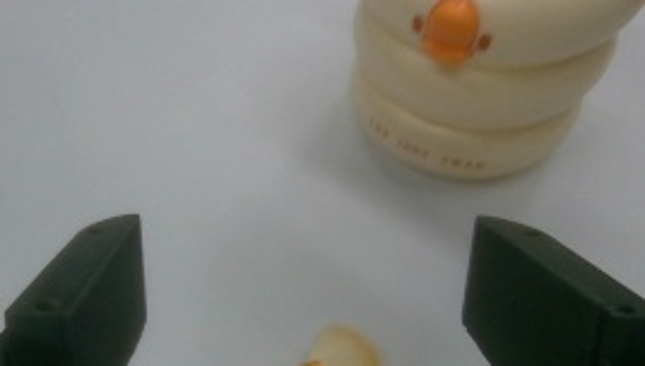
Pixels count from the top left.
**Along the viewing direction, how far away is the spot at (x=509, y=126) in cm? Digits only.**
21.5

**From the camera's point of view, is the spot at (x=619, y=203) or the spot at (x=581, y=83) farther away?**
spot at (x=619, y=203)

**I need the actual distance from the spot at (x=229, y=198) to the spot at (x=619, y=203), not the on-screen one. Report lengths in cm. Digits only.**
17.0

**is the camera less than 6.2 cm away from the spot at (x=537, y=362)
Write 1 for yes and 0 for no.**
0

